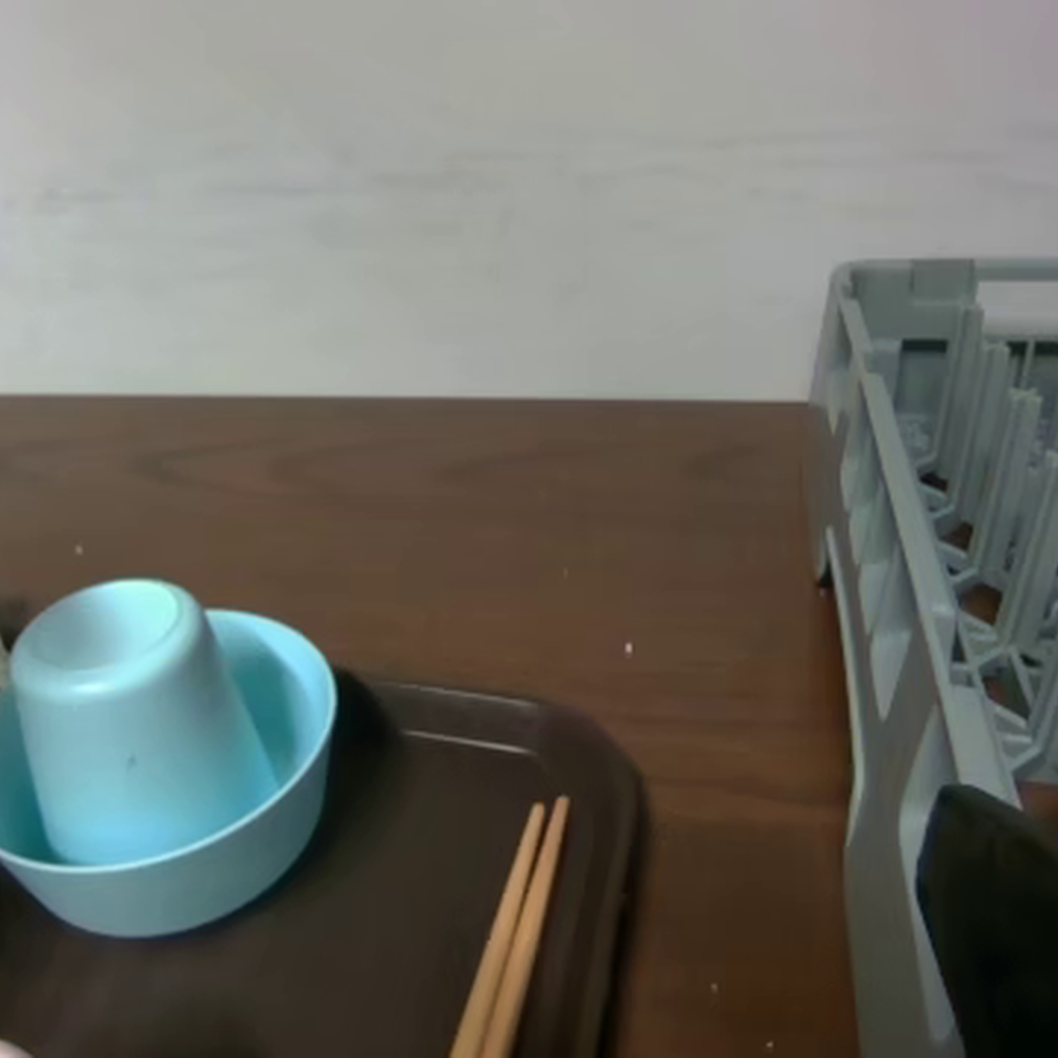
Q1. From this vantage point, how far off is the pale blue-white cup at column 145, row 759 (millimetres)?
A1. 264mm.

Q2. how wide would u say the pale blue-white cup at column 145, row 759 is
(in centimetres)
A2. 6.1cm.

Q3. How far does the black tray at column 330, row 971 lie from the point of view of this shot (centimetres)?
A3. 27.4cm.

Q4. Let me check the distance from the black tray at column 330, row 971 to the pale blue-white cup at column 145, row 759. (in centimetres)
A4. 8.2cm.

